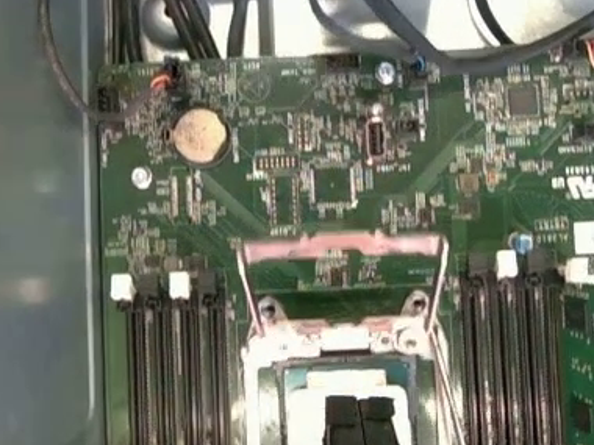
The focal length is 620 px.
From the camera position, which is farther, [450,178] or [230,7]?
[230,7]

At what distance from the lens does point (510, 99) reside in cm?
23.0

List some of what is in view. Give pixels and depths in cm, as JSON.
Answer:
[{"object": "cover", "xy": [346, 242], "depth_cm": 23.3}, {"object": "CPU", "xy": [313, 391], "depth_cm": 22.7}]

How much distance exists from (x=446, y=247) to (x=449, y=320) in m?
0.027

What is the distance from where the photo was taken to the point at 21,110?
18.6cm

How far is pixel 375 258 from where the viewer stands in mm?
233

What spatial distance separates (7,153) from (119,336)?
0.087m

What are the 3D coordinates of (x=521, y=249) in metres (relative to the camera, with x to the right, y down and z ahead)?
(0.081, 0.009, 0.221)

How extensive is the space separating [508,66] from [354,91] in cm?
6.0

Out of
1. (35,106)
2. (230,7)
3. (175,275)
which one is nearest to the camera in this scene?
(35,106)

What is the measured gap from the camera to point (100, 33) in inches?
9.62

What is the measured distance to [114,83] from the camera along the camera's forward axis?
0.238 meters

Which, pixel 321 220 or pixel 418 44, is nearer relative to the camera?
pixel 418 44

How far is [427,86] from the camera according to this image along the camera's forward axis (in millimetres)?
232

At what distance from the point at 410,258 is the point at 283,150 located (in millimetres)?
62

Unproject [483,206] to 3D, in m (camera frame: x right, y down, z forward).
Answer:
(0.070, -0.006, 0.231)

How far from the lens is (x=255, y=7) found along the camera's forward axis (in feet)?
0.823

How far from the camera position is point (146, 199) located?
0.780 feet
